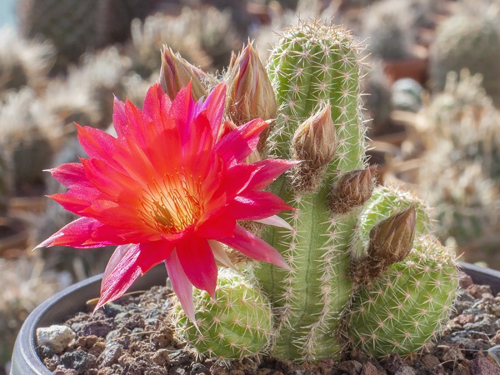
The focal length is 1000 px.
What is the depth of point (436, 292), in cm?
26.5
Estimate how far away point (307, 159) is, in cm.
24.7
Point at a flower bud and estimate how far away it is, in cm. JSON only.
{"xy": [313, 149], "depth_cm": 24.5}
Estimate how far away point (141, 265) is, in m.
0.223
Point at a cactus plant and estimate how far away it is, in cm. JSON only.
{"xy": [320, 212], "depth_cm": 26.0}
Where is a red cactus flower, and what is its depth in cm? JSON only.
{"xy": [170, 192], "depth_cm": 23.4}
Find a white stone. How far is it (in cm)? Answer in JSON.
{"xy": [55, 336], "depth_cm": 27.3}
